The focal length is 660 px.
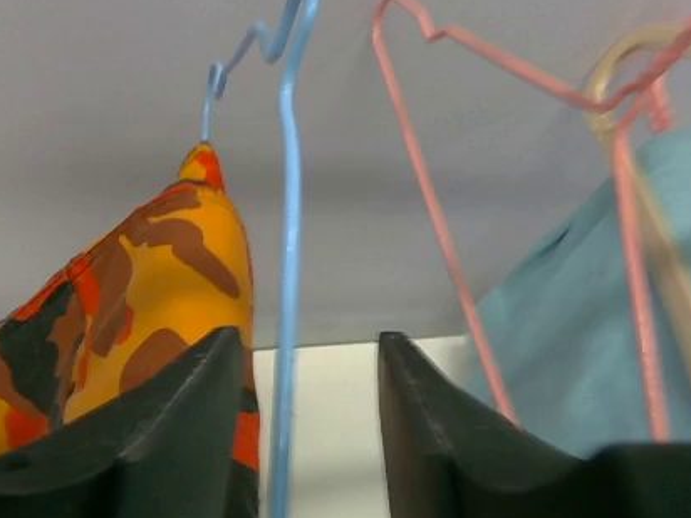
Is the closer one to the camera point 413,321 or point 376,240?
point 376,240

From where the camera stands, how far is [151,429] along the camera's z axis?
0.285 ft

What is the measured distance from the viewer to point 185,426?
0.095 metres

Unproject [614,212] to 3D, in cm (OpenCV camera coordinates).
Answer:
(17.7, -3.1, 43.3)

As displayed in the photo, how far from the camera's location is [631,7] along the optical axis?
46.1 cm

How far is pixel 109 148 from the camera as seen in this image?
0.423 metres

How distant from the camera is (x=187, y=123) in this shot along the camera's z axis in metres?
0.425

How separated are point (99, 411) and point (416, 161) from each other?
0.433 m

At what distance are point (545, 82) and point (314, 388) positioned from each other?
319 mm

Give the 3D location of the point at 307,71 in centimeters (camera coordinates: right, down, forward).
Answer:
(-2.4, -12.1, 42.3)

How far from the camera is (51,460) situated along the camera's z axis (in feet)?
0.244

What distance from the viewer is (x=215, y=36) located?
0.385 meters

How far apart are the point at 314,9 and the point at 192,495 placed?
344mm

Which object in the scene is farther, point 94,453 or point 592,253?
point 592,253

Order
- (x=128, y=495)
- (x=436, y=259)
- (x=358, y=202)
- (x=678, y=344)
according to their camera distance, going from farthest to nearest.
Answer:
(x=436, y=259), (x=358, y=202), (x=678, y=344), (x=128, y=495)

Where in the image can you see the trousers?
[131,300]

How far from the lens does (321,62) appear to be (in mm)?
420

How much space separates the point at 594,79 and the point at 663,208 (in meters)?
0.150
